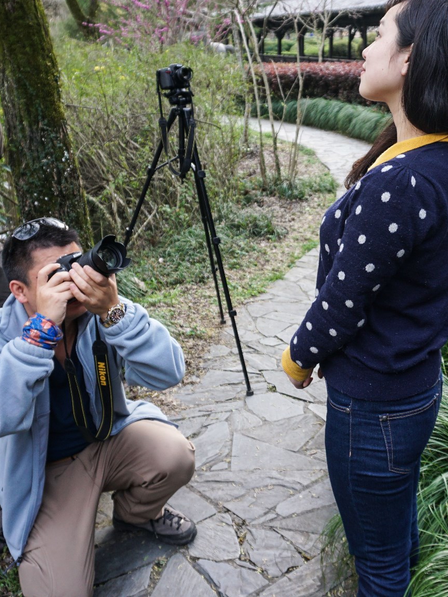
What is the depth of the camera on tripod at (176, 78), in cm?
326.0
